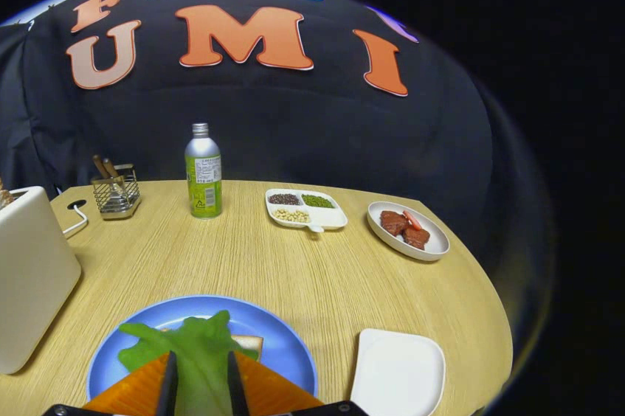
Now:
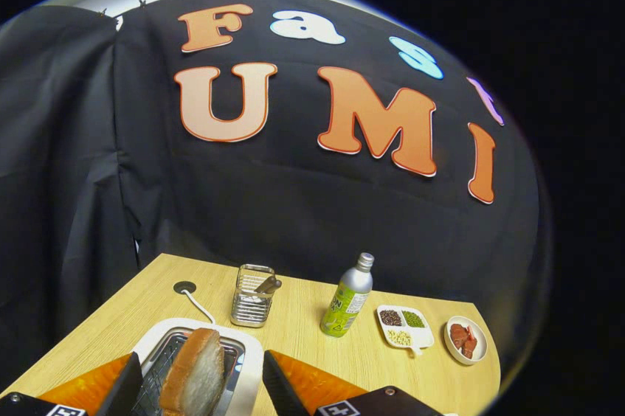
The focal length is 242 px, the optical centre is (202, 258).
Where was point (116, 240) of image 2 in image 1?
hidden
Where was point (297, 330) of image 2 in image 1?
[165, 216]
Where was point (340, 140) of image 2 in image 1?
[200, 56]
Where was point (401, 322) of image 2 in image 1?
[297, 203]
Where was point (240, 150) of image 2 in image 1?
[120, 88]
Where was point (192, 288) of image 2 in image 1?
[82, 203]
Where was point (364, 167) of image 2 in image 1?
[231, 72]
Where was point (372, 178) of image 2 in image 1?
[241, 80]
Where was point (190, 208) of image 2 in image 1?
[93, 148]
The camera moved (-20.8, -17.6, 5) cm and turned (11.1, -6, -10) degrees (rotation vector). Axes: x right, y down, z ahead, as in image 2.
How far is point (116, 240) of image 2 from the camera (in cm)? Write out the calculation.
In image 1: hidden, so can't triangulate
Depth by eye ≈ 89.6 cm
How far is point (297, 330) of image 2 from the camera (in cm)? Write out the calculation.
In image 1: (165, 216)
Lens distortion: too large to triangulate
Depth by eye ≈ 44.6 cm
